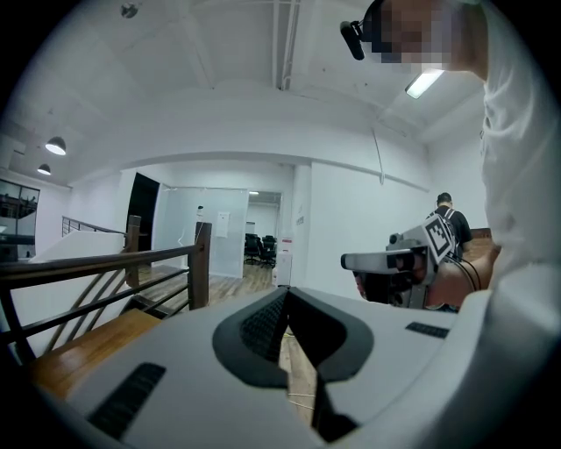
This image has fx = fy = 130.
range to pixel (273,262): 5.18 meters
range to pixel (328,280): 1.46 meters
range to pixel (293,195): 3.40 meters
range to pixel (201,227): 1.43 meters
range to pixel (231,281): 3.05 meters
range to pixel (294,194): 3.19 meters
